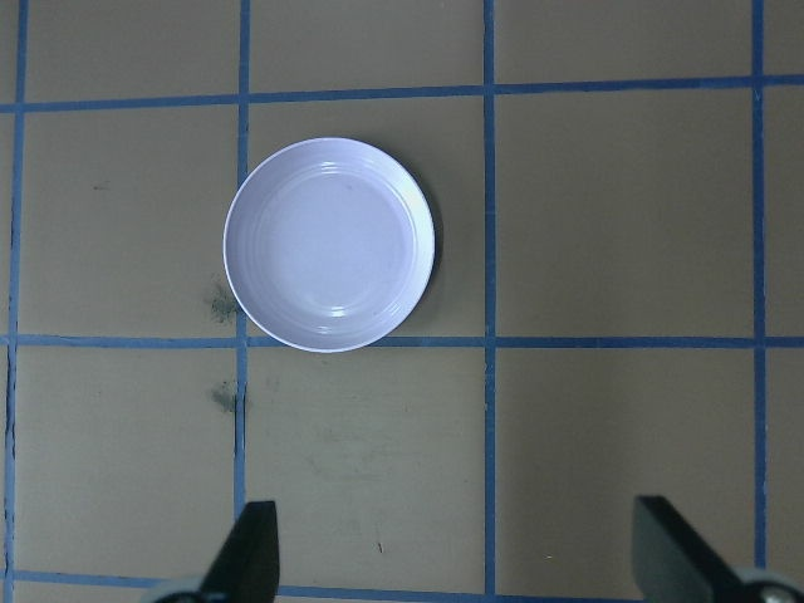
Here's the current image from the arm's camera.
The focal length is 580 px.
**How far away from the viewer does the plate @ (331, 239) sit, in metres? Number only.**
0.551

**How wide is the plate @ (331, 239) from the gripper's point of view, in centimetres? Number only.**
19.3

